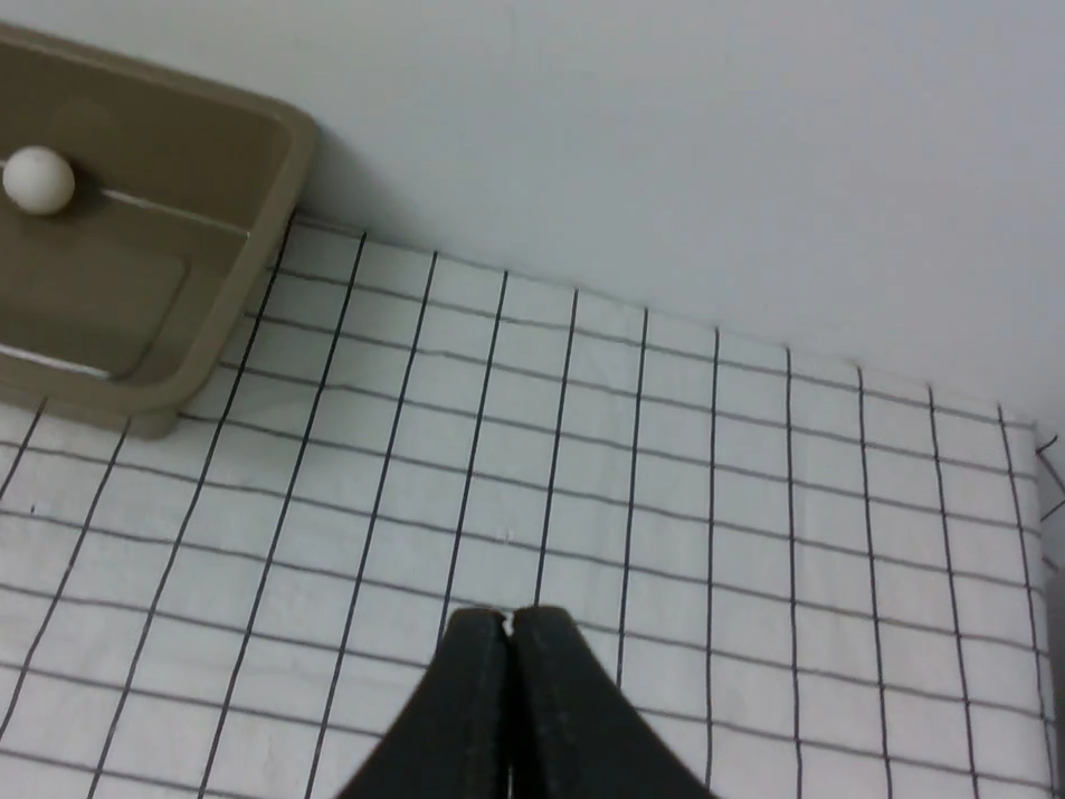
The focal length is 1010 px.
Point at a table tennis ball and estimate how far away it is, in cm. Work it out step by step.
Position in the image: (37, 177)
Opposite edges: (15, 203), (62, 157)
Size in pixels = √((62 − 15)² + (203 − 157)²) = 66 px
True size ≈ 4.0 cm
Distance = focal length × true size ÷ size in pixels = 1010 × 4.0 ÷ 66 = 61.2 cm
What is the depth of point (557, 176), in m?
0.59
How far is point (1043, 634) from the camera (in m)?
0.58
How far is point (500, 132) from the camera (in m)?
0.58
